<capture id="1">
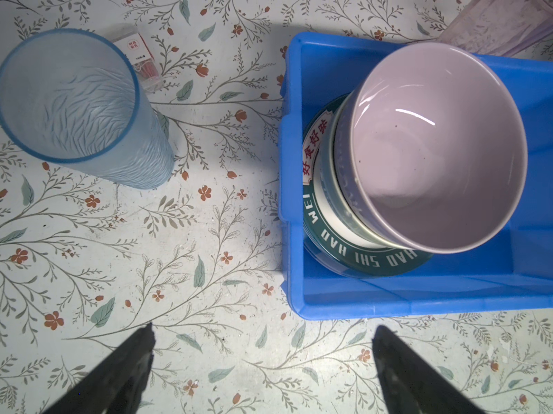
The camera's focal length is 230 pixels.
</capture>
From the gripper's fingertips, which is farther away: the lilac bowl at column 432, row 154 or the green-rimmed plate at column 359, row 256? lilac bowl
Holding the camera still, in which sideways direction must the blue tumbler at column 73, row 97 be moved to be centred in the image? right
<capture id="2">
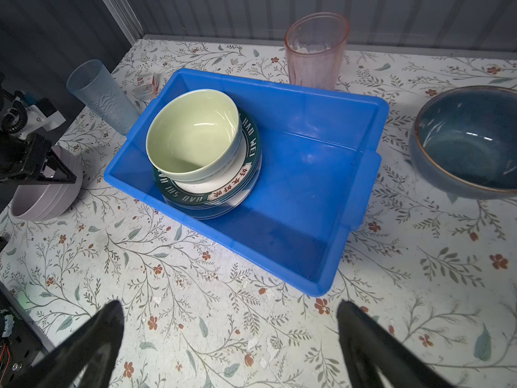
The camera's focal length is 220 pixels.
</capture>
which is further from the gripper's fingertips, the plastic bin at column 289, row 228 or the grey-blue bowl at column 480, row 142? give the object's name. grey-blue bowl
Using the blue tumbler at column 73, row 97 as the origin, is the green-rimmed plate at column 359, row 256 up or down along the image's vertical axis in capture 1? down
